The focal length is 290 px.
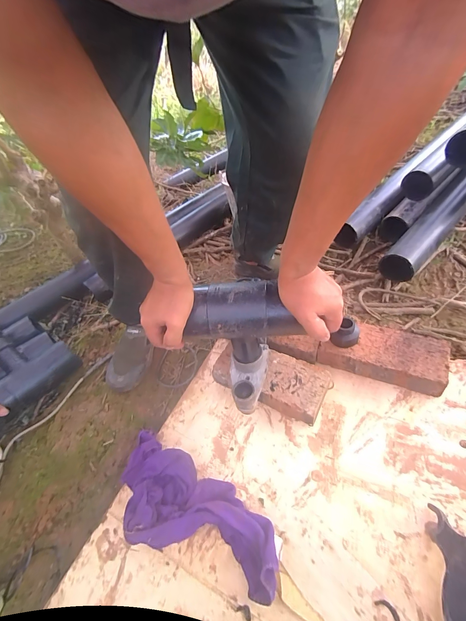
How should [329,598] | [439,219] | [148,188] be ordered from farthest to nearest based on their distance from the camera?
[439,219] > [329,598] > [148,188]

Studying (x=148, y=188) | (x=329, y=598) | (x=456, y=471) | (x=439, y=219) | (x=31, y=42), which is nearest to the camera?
(x=31, y=42)

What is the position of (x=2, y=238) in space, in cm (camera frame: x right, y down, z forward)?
(-111.5, -34.9, 137.8)

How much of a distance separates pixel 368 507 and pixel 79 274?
0.988 m

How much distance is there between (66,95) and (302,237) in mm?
260

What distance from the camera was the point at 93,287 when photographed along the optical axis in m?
0.931

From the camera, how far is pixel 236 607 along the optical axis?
38.3 centimetres

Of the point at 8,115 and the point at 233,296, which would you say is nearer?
the point at 8,115

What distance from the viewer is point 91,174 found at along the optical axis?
10.91 inches

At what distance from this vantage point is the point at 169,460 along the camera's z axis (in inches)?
18.38

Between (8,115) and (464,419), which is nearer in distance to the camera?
(8,115)

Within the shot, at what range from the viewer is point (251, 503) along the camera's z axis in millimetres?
469

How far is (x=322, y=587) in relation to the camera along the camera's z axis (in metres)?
0.385

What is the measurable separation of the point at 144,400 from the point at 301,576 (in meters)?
0.442

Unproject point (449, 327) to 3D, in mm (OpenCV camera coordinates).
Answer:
(489, 39, 645)

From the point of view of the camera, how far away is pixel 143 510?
0.418 m

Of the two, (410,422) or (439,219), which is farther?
(439,219)

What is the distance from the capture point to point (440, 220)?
0.767 meters

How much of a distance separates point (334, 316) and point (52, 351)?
702 millimetres

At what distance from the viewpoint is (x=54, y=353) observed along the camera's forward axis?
73.1 centimetres

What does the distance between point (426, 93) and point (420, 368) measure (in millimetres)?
460

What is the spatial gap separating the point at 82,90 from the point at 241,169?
13.71 inches

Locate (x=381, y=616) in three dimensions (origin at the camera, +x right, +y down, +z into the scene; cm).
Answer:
(18.5, 38.2, 35.6)
